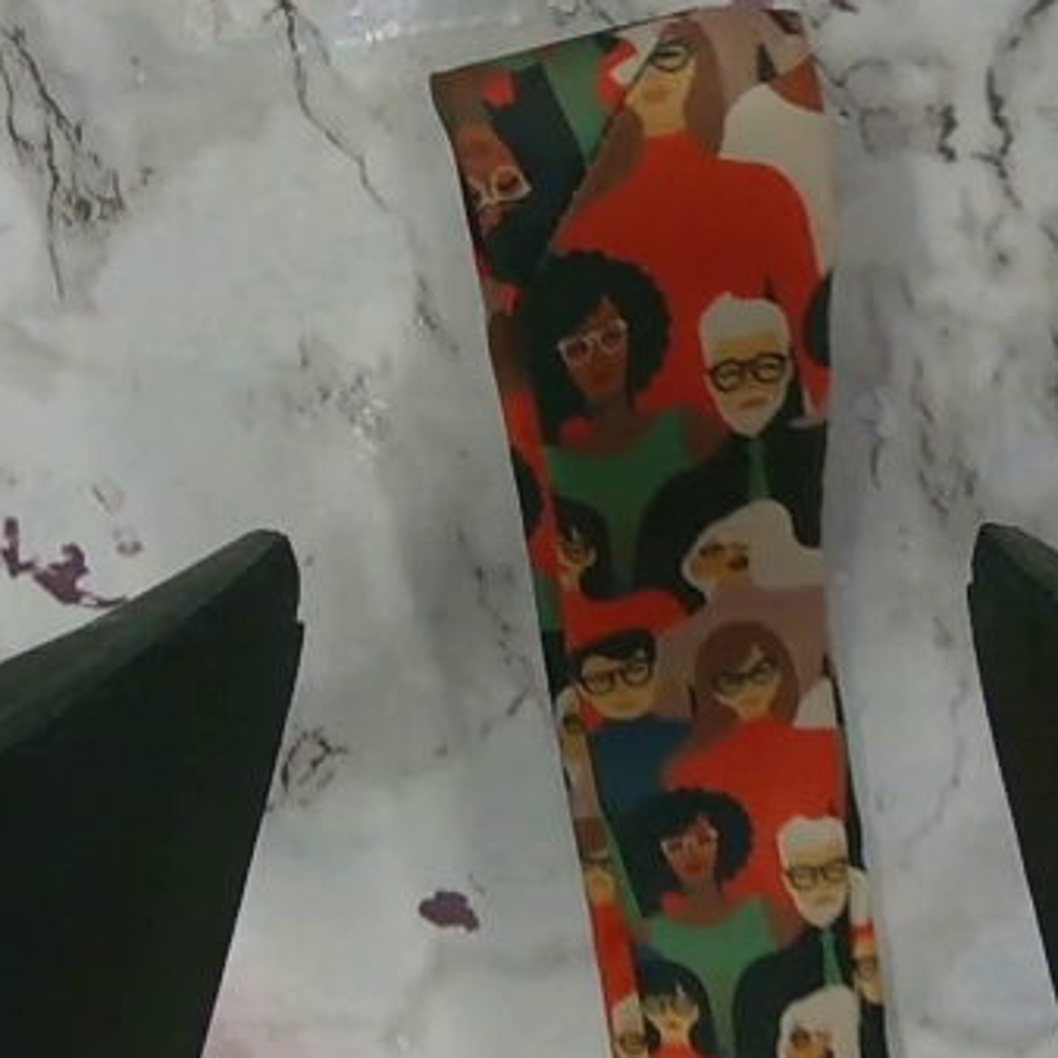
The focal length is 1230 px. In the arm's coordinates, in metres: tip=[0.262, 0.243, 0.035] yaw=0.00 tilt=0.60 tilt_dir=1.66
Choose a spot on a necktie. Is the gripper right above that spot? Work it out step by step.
Necktie: pixel (643, 164)
Going straight down, the gripper lands at: (631, 560)
Error right in the picture ≈ 0.004 m
Error up in the picture ≈ 0.049 m
Picture right, in the arm's axes = (cos(yaw), sin(yaw)) = (cos(0.00), sin(0.00)) = (1.000, 0.000)
Picture up, in the arm's axes = (-sin(yaw), cos(yaw)) = (0.000, 1.000)
Move = error right × picture right + error up × picture up = 0.004 × (1.000, 0.000) + 0.049 × (0.000, 1.000) = (0.004, 0.049) m
Goal = tip + move = (0.262, 0.243) + (0.004, 0.049) = (0.266, 0.292) m
Distance to move = √(0.004² + 0.049²) = 0.049 m
Lined up (within 0.02 m)? 0.049 ≥ 0.02, so no
